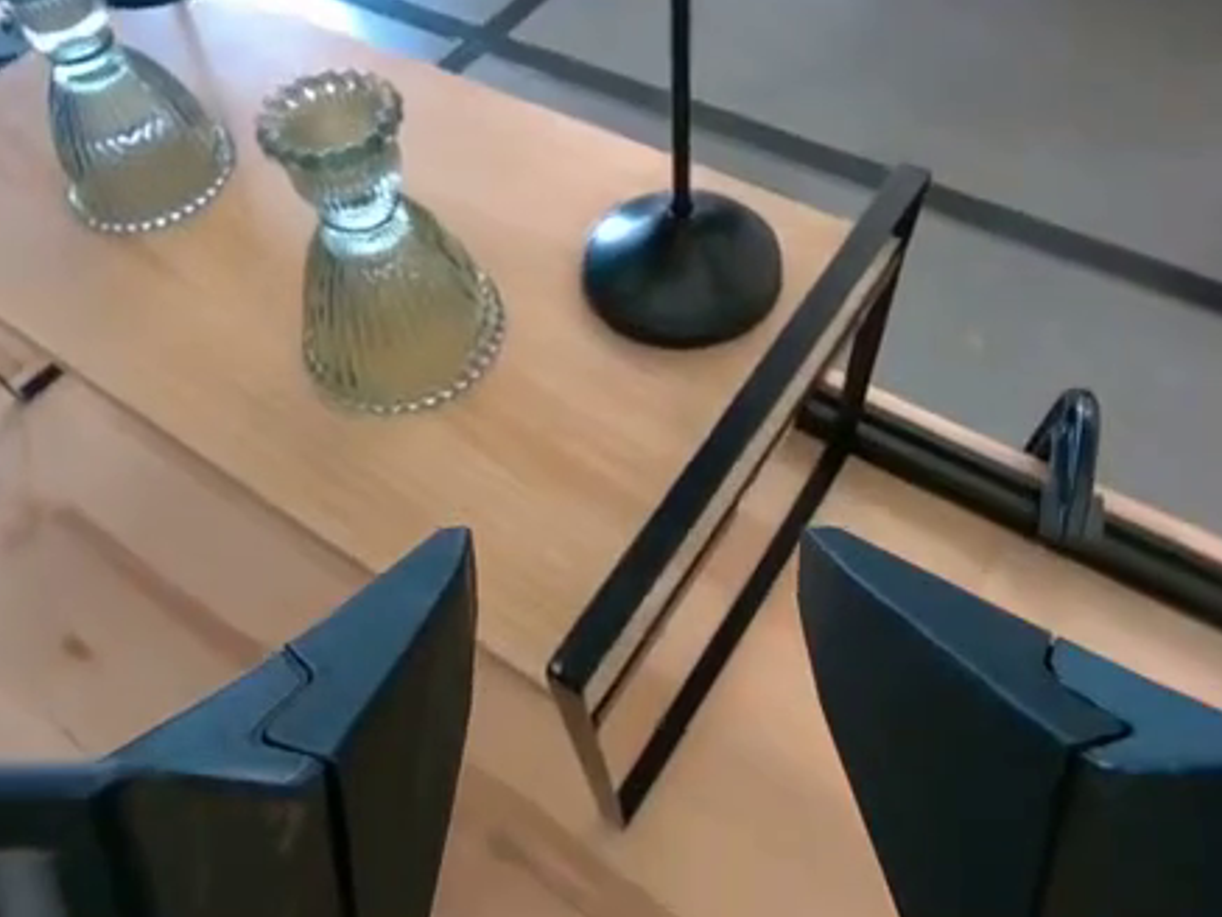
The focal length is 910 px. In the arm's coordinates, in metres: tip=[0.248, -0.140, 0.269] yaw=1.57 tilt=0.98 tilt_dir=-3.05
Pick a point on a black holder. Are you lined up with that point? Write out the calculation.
Black holder: pixel (683, 250)
Where the gripper would land if lowered straight down: (702, 910)
Error right in the picture ~ 0.011 m (as if seen from straight overhead; perspective puts the point's pixel left of the landing spot)
Error up in the picture ~ 0.171 m
Picture right, in the arm's axes = (cos(yaw), sin(yaw)) = (cos(1.57), sin(1.57)) = (0.001, 1.000)
Picture up, in the arm's axes = (-sin(yaw), cos(yaw)) = (-1.000, 0.001)
Move = error right * picture right + error up * picture up = 0.011 * (0.001, 1.000) + 0.171 * (-1.000, 0.001) = (-0.171, 0.011) m
New position = tip + move = (0.248, -0.140) + (-0.171, 0.011) = (0.077, -0.129) m
Distance to move = sqrt((-0.171)**2 + 0.011**2) = 0.171 m
Lined up (within 0.02 m)? 0.171 >= 0.02, so no
